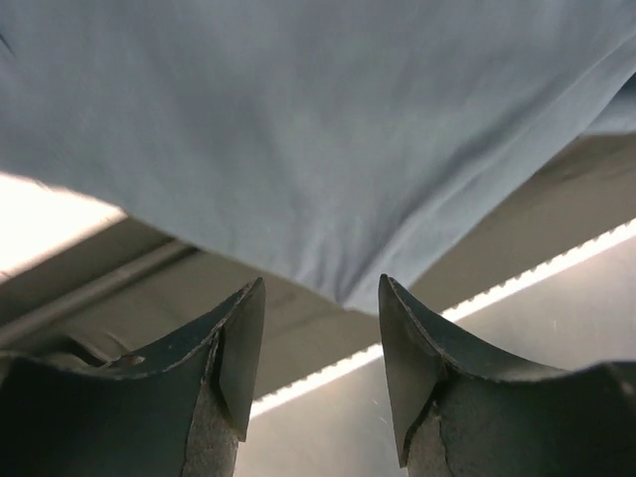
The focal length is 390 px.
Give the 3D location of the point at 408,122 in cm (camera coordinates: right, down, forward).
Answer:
(3.9, -5.4, 17.9)

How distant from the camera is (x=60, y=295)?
0.617 feet

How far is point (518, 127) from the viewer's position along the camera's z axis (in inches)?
6.76

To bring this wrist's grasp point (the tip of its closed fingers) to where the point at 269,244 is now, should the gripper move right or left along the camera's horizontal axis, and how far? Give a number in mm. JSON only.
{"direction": "left", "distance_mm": 25}

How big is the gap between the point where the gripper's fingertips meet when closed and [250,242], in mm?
59

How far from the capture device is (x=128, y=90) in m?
0.150

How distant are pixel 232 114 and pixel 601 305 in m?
0.288

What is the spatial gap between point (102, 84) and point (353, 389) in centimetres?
23.0

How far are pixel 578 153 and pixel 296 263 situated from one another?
0.163m

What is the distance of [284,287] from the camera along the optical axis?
0.211 metres

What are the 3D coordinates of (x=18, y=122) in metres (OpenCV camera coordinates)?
(-0.117, -0.045, 0.147)

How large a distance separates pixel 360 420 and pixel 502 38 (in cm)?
26.0

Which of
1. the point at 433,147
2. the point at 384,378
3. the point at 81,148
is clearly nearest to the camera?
the point at 81,148

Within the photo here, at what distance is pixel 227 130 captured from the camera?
16.6 cm

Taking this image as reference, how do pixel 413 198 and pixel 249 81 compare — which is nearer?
pixel 249 81

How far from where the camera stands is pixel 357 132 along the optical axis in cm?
17.7

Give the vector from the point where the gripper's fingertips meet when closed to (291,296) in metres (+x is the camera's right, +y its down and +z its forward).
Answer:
(-0.016, 0.013, 0.066)

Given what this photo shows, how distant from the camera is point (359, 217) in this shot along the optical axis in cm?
19.9

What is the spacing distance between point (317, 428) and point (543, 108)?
25.0 cm

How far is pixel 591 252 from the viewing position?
0.250 meters

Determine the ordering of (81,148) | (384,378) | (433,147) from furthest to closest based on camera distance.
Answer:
(384,378)
(433,147)
(81,148)

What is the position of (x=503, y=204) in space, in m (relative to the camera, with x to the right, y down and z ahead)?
(0.100, -0.020, 0.215)

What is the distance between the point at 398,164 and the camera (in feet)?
0.621

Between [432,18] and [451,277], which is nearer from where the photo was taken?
[432,18]

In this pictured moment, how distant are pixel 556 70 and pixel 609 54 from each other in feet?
0.081

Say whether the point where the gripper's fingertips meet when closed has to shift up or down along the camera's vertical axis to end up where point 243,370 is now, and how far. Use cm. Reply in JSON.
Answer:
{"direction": "down", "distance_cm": 1.9}

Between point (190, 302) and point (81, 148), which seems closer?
point (81, 148)
